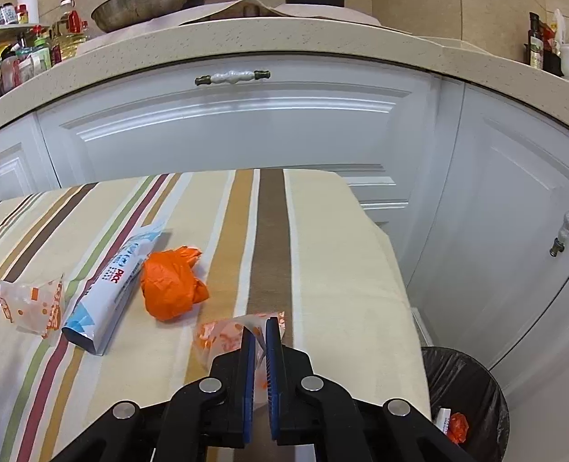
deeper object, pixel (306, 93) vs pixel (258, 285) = pixel (306, 93)
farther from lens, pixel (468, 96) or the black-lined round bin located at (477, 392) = pixel (468, 96)
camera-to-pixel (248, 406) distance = 0.07 metres
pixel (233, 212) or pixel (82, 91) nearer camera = pixel (233, 212)
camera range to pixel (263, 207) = 0.28 metres
